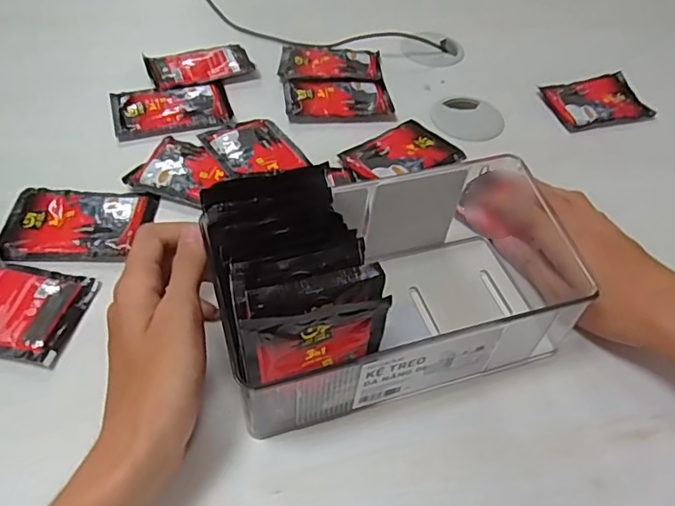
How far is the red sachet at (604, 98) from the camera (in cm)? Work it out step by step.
Edge pixels: (538, 87), (655, 114)
Physical size ≈ 11.7 cm
Size in the image = √((655 − 538)² + (114 − 87)²) = 120 px
Focal length ≈ 550 px
Depth = focal length × physical size ÷ size in the image = 550 × 11.7 ÷ 120 = 53.6 cm
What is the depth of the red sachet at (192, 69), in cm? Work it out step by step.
Edge pixels: (147, 74), (251, 61)
Physical size ≈ 10.1 cm
Size in the image = √((251 − 147)² + (74 − 61)²) = 105 px
Depth = focal length × physical size ÷ size in the image = 550 × 10.1 ÷ 105 = 52.9 cm
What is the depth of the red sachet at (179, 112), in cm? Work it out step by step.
Edge pixels: (112, 118), (228, 101)
Physical size ≈ 10.5 cm
Size in the image = √((228 − 112)² + (118 − 101)²) = 117 px
Depth = focal length × physical size ÷ size in the image = 550 × 10.5 ÷ 117 = 49.4 cm
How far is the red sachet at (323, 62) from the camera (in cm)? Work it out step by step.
Edge pixels: (279, 64), (380, 64)
Physical size ≈ 10.2 cm
Size in the image = 380 − 279 = 101 px
Depth = focal length × physical size ÷ size in the image = 550 × 10.2 ÷ 101 = 55.5 cm
